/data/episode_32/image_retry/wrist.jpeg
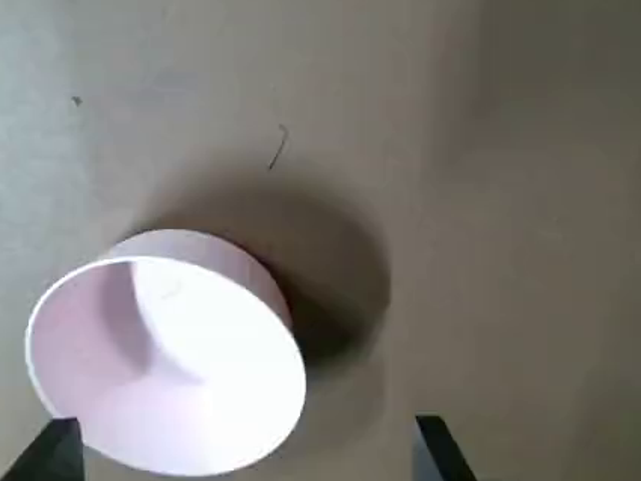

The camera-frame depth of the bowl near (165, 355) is 12in.
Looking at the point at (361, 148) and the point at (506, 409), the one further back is the point at (506, 409).
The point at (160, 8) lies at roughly 8in from the camera.
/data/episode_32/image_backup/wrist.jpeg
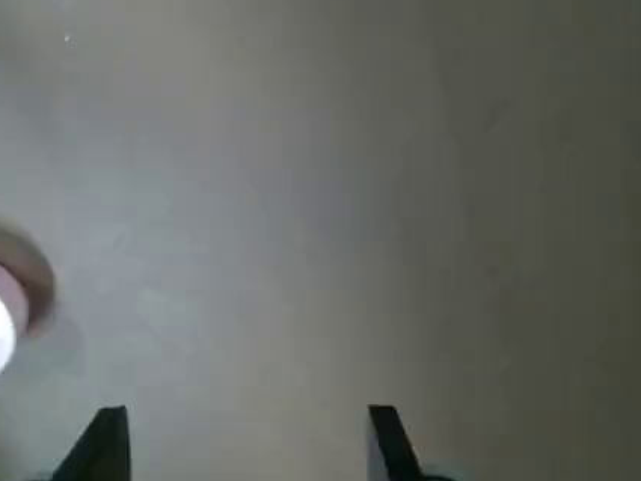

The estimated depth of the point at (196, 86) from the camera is 17in.
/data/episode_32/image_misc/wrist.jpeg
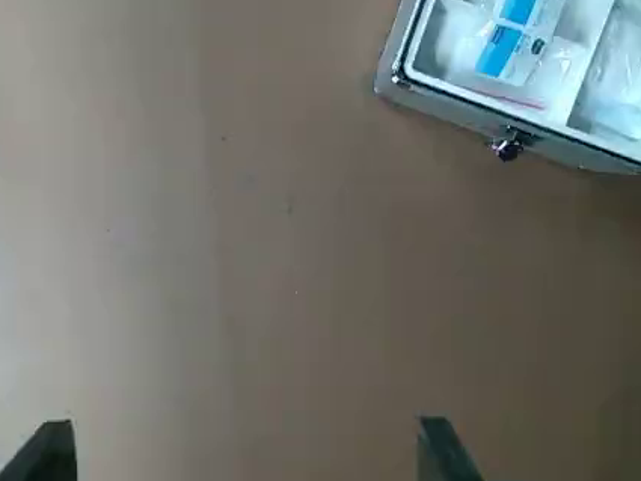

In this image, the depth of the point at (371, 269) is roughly 25in.
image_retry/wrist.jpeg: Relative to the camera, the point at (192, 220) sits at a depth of 10in.
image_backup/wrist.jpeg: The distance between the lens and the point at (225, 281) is 20in.
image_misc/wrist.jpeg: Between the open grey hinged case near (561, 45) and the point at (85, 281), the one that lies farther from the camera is the point at (85, 281).
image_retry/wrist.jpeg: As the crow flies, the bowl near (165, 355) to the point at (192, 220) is 3in.
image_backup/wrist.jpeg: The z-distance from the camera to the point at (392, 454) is 5in.
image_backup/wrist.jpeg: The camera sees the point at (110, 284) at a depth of 20in.
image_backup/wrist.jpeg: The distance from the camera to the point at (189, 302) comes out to 20in.
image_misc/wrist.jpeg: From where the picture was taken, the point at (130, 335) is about 24in away.
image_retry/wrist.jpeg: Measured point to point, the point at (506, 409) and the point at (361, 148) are 6in apart.
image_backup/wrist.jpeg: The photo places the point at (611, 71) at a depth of 16in.
